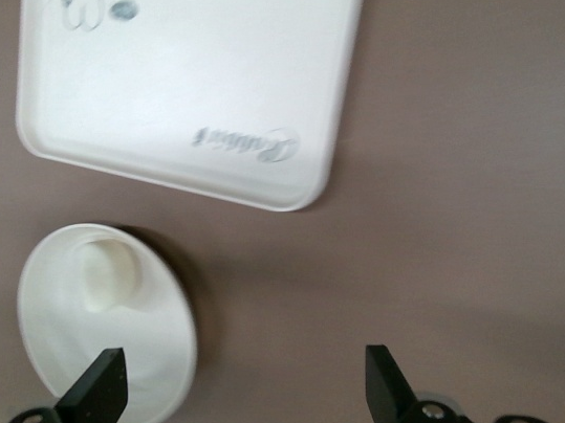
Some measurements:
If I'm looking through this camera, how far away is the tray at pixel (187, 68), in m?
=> 0.324 m.
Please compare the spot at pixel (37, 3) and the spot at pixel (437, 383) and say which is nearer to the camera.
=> The spot at pixel (437, 383).
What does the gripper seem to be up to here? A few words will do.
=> Handling containers on a table
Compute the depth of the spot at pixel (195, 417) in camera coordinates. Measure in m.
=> 0.378 m.
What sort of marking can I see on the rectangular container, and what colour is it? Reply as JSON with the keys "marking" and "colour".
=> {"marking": "lettering", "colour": "grey"}
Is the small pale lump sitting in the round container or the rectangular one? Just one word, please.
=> Round
